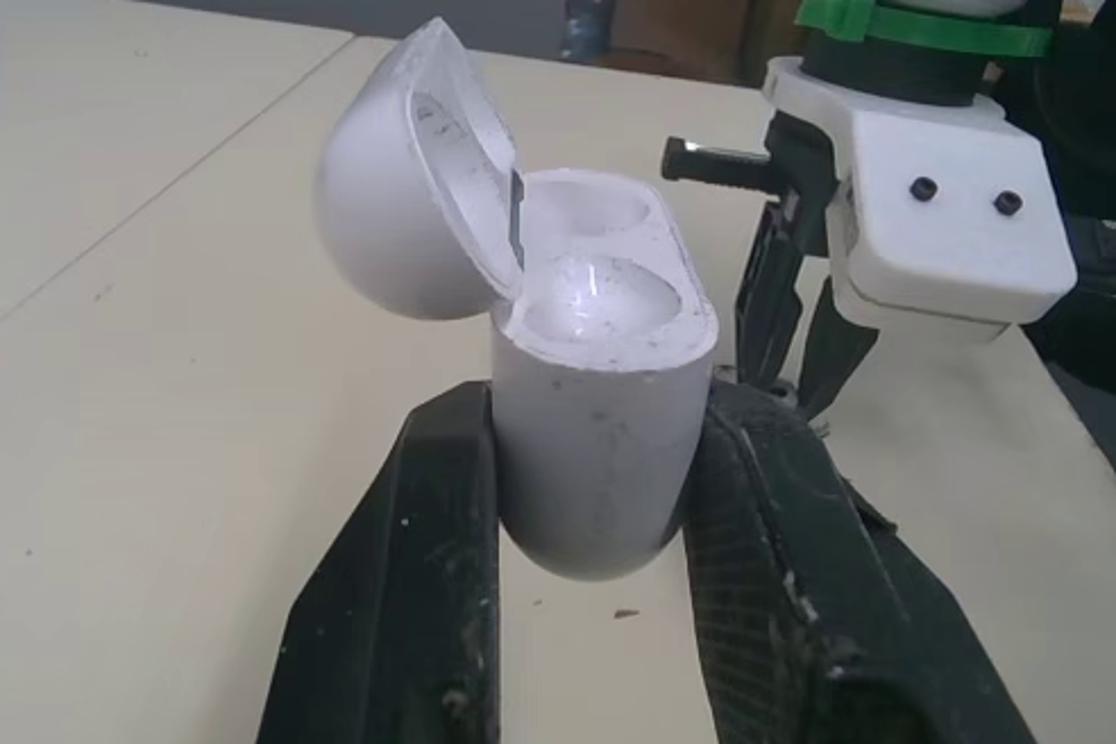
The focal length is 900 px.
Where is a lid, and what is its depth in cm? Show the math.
Location: (416, 196)
Edge pixels: (365, 87), (478, 312)
Size in the image = sqrt((478 - 365)^2 + (312 - 87)^2) = 252 px
True size ≈ 2.1 cm
Depth = focal length * true size / size in the image = 900 * 2.1 / 252 = 7.5 cm
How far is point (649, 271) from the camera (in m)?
0.08
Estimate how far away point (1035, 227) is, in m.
0.20
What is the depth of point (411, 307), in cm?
7.9
